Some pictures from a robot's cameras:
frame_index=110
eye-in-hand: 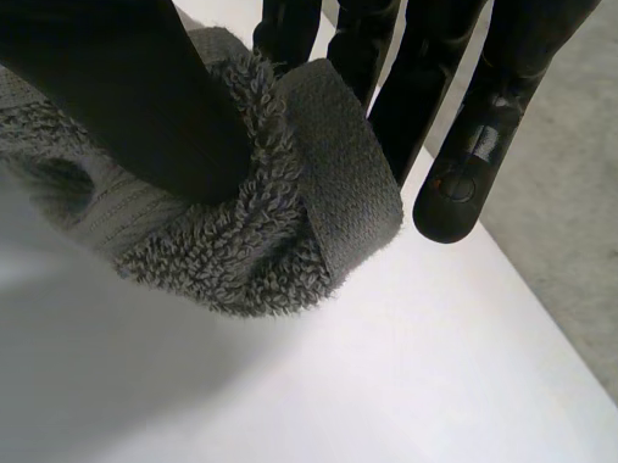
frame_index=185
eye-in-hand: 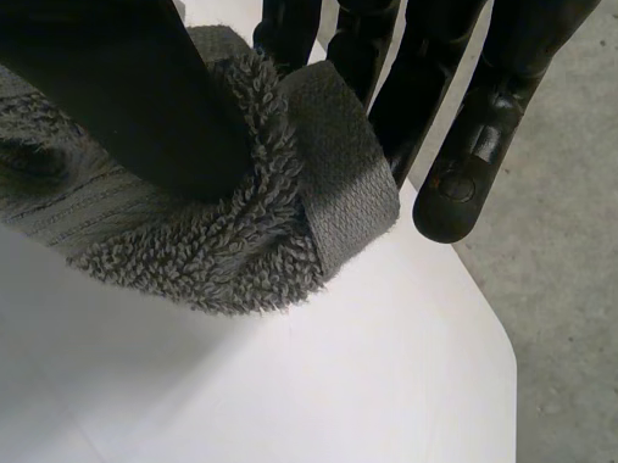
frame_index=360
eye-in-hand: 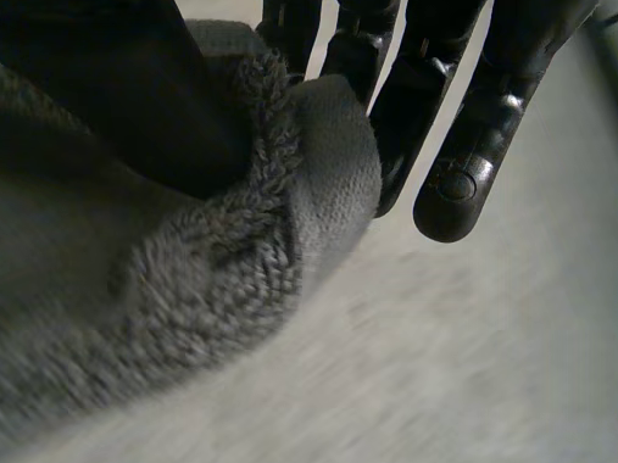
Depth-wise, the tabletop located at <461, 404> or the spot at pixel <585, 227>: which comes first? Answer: tabletop located at <461, 404>
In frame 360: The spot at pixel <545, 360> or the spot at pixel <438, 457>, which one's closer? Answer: spot at pixel <438, 457>
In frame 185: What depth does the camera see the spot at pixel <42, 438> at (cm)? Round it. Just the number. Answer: 15
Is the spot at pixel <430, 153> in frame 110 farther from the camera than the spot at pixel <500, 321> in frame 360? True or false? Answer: false
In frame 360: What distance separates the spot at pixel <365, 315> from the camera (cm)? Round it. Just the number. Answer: 74
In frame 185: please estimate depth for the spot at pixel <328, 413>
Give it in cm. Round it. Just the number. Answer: 27
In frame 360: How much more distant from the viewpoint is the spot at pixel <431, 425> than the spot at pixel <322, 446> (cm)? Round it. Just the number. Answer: 13
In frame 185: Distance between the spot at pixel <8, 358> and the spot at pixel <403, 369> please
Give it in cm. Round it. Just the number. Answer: 28
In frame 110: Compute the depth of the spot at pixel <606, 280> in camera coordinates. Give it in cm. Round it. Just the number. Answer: 59
